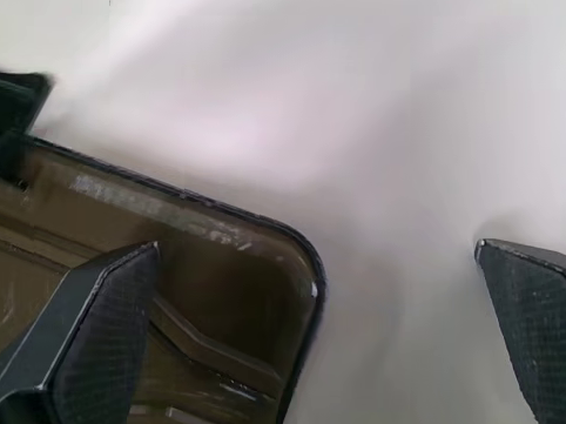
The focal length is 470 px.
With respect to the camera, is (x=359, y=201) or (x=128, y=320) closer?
(x=128, y=320)

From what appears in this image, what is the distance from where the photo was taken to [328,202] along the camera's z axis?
0.365 feet

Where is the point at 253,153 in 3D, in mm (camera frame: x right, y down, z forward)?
(-8, -15, 116)

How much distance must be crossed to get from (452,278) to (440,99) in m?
0.045

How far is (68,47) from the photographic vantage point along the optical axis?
128mm

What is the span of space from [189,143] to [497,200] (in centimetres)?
7.6

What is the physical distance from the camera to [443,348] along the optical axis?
0.102m

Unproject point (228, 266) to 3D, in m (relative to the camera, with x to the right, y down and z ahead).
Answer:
(-0.012, 0.012, 0.104)

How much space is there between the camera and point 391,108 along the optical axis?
0.118 metres

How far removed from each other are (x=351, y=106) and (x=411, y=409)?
7.2 cm

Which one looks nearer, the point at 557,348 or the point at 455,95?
the point at 557,348

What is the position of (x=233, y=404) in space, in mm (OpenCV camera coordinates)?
(-11, 41, 98)

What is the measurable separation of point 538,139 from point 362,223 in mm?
48

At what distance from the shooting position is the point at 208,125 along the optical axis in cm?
11.9

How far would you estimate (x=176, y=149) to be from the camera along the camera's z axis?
116 millimetres

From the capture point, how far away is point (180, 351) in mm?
98

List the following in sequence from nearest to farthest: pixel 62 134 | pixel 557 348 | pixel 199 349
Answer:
pixel 557 348, pixel 199 349, pixel 62 134

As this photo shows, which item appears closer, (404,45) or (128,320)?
(128,320)

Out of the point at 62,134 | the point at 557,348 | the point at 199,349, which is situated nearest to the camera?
the point at 557,348

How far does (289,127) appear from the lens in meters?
0.118

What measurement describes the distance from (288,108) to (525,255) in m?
0.064

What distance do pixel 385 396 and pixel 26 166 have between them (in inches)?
4.00

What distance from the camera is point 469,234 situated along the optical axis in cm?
10.9
